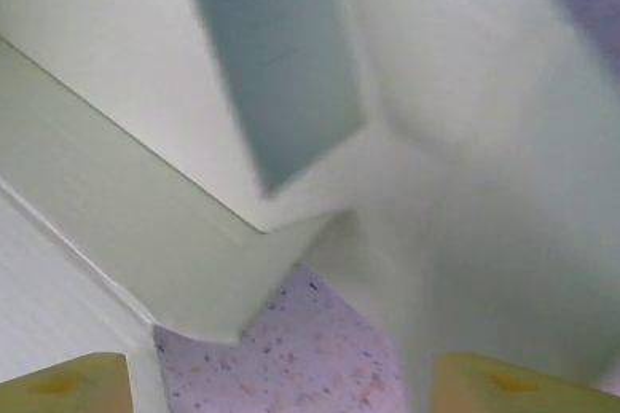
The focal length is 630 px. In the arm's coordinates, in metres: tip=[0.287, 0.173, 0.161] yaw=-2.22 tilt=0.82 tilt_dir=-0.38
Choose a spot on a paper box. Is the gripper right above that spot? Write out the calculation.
Paper box: pixel (131, 177)
Spot straight below the gripper: (388, 369)
Offset right in the image ≈ -0.062 m
Offset up in the image ≈ 0.056 m
Image right, in the arm's axes = (cos(yaw), sin(yaw)) = (cos(-2.22), sin(-2.22)) = (-0.605, -0.797)
Image up, in the arm's axes = (-sin(yaw), cos(yaw)) = (0.797, -0.605)
Move = offset right * image right + offset up * image up = -0.062 * (-0.605, -0.797) + 0.056 * (0.797, -0.605) = (0.082, 0.016) m
Target = tip + move = (0.287, 0.173) + (0.082, 0.016) = (0.369, 0.189) m
Length of the move = sqrt(0.082^2 + 0.016^2) = 0.084 m
Lined up (within 0.02 m)? 0.084 >= 0.02, so no
